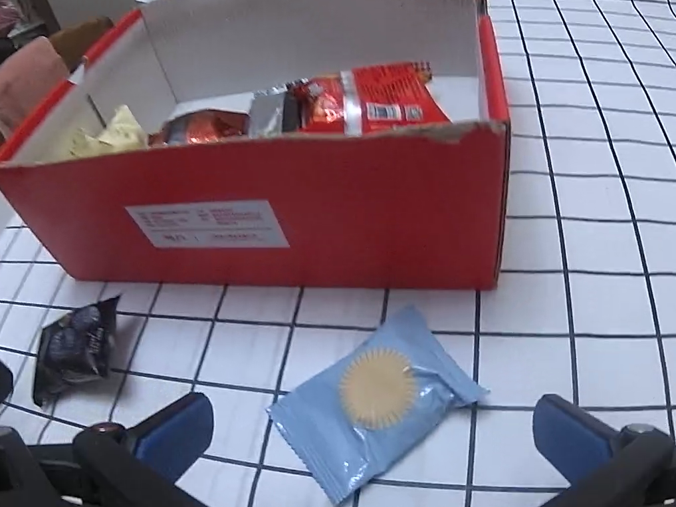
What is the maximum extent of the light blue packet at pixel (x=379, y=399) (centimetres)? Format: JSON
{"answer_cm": 8.2}
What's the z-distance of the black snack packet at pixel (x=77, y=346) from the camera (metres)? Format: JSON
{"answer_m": 0.233}
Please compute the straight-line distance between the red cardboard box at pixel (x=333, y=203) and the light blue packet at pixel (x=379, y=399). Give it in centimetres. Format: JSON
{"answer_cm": 8.6}
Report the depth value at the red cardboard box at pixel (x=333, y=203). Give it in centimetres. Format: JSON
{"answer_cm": 20.6}
